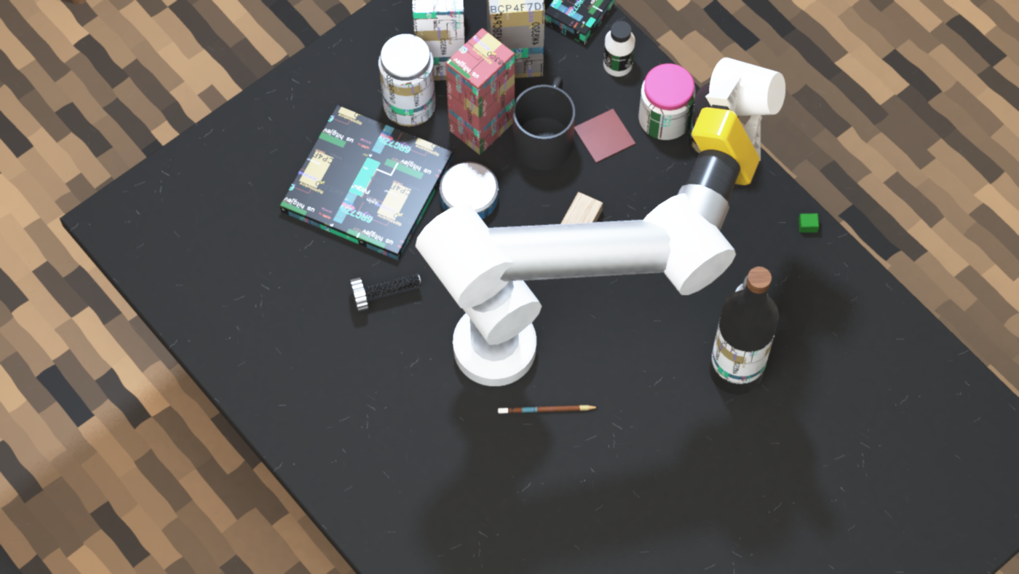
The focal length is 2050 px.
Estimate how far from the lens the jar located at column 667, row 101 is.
That's 296 cm.
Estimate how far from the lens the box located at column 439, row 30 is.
That's 297 cm.
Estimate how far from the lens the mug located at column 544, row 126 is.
That's 305 cm.
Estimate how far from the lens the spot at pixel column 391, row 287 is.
That's 291 cm.
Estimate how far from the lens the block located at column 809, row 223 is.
That's 297 cm.
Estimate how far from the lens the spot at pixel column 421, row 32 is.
That's 297 cm.
